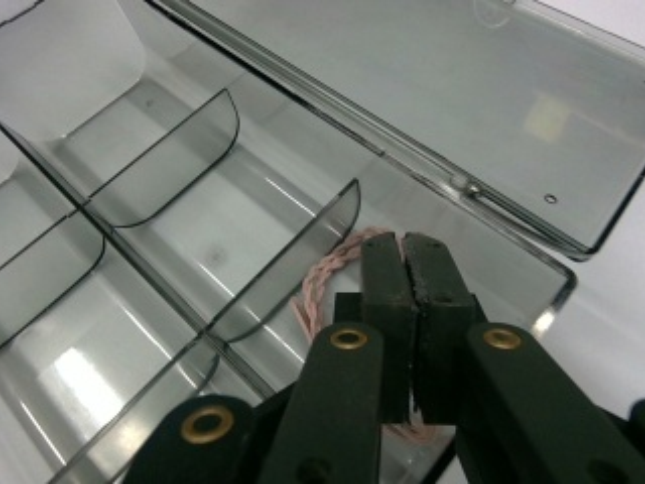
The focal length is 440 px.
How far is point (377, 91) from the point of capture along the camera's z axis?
0.174m

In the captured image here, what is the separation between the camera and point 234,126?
164mm

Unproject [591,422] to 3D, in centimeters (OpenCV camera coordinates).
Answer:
(3.1, 2.1, 4.7)

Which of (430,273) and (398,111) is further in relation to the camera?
(398,111)

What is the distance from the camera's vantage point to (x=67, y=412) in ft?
0.442

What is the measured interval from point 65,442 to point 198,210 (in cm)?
8.0

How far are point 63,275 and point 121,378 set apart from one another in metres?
0.039

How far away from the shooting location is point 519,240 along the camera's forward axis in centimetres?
8.9

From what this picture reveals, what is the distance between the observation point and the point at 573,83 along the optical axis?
0.532 feet

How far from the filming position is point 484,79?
16.9 centimetres

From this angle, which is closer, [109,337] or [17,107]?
[109,337]

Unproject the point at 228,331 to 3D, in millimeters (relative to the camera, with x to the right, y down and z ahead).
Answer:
(-27, 26, 129)

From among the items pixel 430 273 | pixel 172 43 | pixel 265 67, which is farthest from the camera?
pixel 172 43

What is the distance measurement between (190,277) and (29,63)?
0.093 metres

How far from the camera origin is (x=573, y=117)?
15.5 cm

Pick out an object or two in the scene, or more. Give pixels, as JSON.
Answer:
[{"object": "clear plastic box", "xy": [186, 232]}]

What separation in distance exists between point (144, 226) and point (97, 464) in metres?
0.077

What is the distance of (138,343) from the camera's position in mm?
141
